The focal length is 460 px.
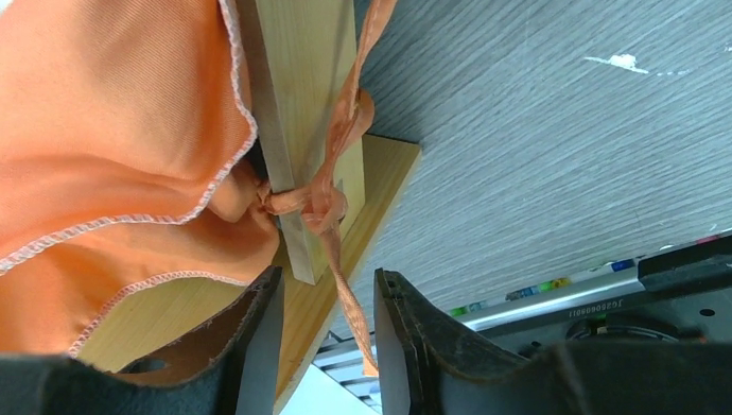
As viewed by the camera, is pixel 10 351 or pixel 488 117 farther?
pixel 488 117

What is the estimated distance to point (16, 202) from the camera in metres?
0.10

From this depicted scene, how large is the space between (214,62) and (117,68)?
0.066ft

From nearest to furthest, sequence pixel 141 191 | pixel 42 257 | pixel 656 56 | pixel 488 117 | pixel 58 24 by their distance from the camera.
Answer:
pixel 58 24 < pixel 141 191 < pixel 42 257 < pixel 656 56 < pixel 488 117

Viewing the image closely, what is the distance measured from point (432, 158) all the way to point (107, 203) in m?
0.18

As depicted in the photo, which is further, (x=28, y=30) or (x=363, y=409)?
(x=363, y=409)

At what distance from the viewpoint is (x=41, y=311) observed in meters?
0.13

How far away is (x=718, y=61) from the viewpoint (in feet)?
0.56

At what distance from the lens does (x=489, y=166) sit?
0.24 m

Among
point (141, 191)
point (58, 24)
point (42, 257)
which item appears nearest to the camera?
point (58, 24)

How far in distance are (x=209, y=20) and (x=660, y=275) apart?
252 mm

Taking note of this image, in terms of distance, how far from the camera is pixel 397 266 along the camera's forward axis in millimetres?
327

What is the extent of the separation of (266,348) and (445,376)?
0.06 m

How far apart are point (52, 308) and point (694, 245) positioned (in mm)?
275

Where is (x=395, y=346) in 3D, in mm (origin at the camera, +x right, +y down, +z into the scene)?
(7, 31, 103)

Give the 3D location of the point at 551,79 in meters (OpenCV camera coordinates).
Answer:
(0.078, -0.054, 0.197)

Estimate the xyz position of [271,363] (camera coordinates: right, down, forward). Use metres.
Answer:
(-0.024, 0.040, 0.115)

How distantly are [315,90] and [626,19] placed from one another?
12.1 cm

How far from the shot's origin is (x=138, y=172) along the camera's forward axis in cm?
10.7

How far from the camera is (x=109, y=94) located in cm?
9.0

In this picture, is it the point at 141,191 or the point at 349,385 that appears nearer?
the point at 141,191

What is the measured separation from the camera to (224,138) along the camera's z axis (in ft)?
0.35

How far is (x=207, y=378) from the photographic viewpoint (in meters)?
0.06
